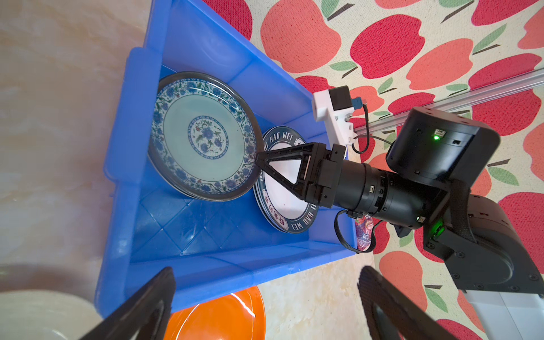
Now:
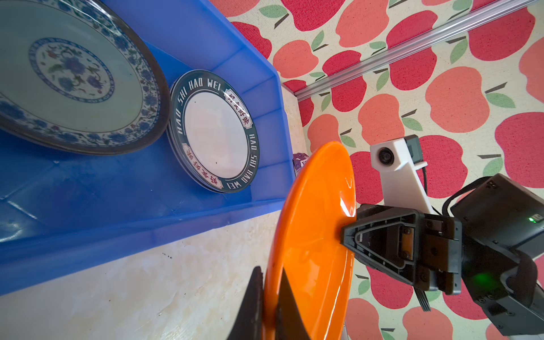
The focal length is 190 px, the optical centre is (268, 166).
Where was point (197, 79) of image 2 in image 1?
[276, 133]
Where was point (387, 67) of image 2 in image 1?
[468, 109]
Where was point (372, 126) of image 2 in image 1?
hidden
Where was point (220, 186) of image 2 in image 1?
[286, 227]
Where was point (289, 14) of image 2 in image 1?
[358, 67]
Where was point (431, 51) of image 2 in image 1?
[532, 94]
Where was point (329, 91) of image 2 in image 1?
[394, 129]
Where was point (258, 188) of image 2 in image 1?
[316, 229]
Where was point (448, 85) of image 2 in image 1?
out of view
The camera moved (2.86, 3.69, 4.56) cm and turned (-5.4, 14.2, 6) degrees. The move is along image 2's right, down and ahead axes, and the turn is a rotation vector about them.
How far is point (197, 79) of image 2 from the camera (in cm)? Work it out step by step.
Same point in image 1: (276, 133)
Lens distortion: small, but non-square pixels can throw off triangulation
Estimated depth ≈ 28.0 cm
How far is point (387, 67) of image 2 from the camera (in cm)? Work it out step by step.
Same point in image 1: (468, 109)
Lens distortion: small, but non-square pixels can throw off triangulation
Estimated depth ≈ 67.0 cm
